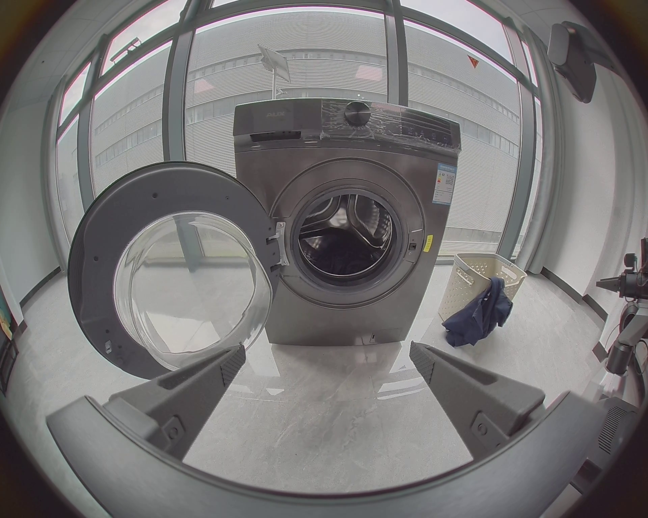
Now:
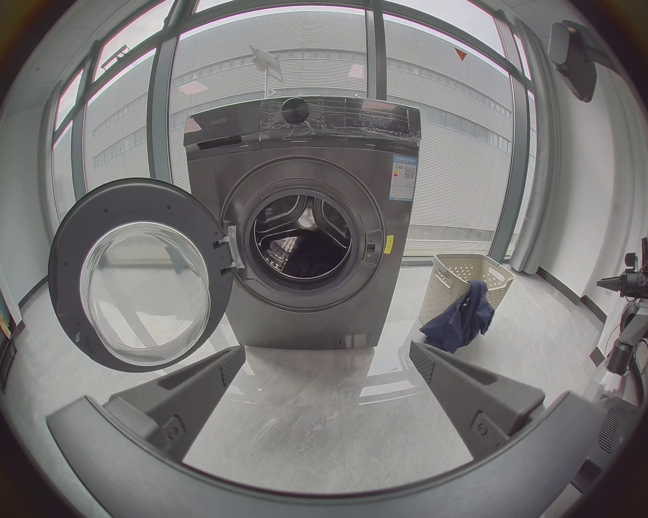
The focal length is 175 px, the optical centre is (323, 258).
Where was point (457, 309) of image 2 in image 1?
[479, 304]
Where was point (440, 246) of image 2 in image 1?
[448, 246]
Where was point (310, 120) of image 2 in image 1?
[371, 125]
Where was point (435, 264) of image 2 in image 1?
[456, 262]
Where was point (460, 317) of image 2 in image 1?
[482, 310]
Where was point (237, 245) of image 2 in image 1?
[284, 241]
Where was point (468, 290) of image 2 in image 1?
[489, 285]
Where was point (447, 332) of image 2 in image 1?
[468, 325]
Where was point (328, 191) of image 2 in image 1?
[380, 192]
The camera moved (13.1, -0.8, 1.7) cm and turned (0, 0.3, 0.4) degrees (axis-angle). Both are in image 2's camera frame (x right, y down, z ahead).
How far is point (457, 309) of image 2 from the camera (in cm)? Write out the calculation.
Same point in image 1: (479, 304)
Lens distortion: too large to triangulate
Depth by eye ≈ 51.7 cm
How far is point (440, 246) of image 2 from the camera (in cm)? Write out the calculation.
Same point in image 1: (448, 246)
Lens distortion: too large to triangulate
Depth by eye ≈ 136.6 cm
